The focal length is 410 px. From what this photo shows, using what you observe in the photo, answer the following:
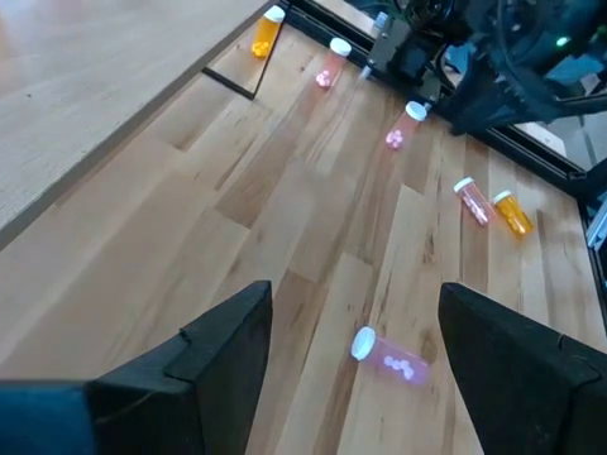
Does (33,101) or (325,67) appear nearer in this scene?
(33,101)

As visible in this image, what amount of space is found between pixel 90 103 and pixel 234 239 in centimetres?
18.2

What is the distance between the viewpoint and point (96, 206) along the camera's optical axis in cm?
33.1

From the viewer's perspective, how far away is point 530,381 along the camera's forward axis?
0.224ft

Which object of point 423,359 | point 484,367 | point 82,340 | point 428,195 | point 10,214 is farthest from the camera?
point 428,195

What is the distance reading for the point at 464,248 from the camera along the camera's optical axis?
1.554ft

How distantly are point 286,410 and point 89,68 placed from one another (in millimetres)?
248

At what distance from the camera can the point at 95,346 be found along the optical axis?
27.6cm

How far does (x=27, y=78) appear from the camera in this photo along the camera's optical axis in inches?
7.58

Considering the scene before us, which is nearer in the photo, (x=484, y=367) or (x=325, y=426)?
(x=484, y=367)

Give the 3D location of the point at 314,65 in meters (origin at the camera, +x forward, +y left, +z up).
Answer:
(0.572, -0.016, 0.226)

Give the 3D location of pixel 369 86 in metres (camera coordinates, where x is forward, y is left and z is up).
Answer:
(0.597, -0.098, 0.207)

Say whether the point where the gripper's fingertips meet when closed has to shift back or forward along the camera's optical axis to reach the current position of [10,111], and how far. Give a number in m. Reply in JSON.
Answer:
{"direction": "forward", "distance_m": 0.072}

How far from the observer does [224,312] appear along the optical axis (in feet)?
0.277

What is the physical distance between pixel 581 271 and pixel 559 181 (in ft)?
0.565

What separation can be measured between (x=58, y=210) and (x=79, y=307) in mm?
82

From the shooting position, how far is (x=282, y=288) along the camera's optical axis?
352 millimetres

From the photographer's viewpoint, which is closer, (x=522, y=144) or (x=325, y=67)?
(x=325, y=67)

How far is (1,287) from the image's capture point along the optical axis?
27.5cm

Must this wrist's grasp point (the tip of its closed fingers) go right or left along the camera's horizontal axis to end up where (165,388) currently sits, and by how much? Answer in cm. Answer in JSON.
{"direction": "left", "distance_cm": 3.5}

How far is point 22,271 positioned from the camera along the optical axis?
0.934 ft

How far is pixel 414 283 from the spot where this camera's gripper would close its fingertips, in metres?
0.320

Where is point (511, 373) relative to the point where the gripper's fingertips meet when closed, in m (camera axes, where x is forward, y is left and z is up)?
(-0.035, -0.022, -0.007)

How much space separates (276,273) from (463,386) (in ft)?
0.896

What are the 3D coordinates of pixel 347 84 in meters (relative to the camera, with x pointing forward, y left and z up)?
(0.578, -0.062, 0.203)

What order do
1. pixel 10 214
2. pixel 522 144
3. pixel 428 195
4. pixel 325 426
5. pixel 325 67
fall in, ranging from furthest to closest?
pixel 522 144, pixel 325 67, pixel 428 195, pixel 325 426, pixel 10 214
